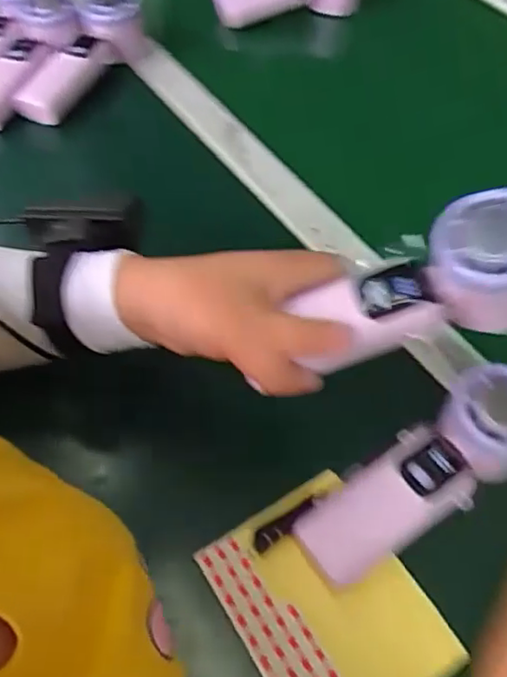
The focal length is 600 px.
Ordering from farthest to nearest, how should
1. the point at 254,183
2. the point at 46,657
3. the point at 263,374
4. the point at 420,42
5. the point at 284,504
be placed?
the point at 420,42
the point at 254,183
the point at 284,504
the point at 263,374
the point at 46,657

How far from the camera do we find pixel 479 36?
0.665 m

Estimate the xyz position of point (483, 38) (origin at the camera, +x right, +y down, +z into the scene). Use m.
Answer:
(0.254, -0.332, 0.667)

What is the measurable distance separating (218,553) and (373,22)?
622mm

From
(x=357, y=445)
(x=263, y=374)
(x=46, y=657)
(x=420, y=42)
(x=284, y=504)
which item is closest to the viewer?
(x=46, y=657)

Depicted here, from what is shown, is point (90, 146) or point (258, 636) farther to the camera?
point (90, 146)

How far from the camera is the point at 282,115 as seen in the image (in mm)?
820

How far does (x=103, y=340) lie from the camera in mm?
353

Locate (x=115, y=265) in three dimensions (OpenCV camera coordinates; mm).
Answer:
(-77, -41, 335)

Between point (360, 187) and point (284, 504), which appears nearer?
point (284, 504)

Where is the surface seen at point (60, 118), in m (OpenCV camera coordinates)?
(-0.185, -0.210, 0.572)

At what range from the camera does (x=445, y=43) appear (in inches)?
26.59

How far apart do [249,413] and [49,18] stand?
44.4 centimetres

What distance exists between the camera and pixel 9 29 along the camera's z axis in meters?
0.600

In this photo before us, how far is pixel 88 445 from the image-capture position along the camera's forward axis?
0.434 m

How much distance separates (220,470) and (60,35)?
0.448 m

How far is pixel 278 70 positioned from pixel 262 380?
0.589 metres

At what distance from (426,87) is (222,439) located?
532 millimetres

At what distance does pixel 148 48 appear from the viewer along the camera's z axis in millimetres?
635

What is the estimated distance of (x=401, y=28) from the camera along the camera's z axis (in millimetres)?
678

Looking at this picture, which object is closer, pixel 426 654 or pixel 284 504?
pixel 426 654

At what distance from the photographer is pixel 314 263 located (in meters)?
0.330

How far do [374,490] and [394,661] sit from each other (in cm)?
8.8
